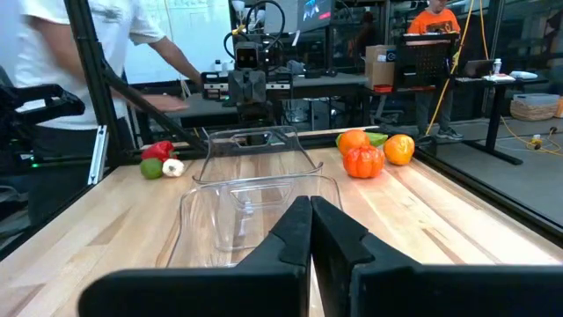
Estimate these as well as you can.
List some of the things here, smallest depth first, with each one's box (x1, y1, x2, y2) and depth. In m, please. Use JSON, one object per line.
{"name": "orange pumpkin", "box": [343, 145, 384, 179], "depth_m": 0.562}
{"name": "orange pumpkin", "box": [384, 135, 414, 166], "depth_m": 0.622}
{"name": "green avocado", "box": [140, 158, 163, 180], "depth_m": 0.628}
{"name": "red bell pepper", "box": [142, 141, 177, 163], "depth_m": 0.671}
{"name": "orange pumpkin", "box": [338, 129, 370, 156], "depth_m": 0.685}
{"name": "green avocado", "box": [336, 132, 388, 147], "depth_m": 0.725}
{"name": "clear plastic bin", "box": [513, 93, 559, 107], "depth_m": 3.085}
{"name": "wicker basket", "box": [510, 100, 558, 121], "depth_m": 3.178}

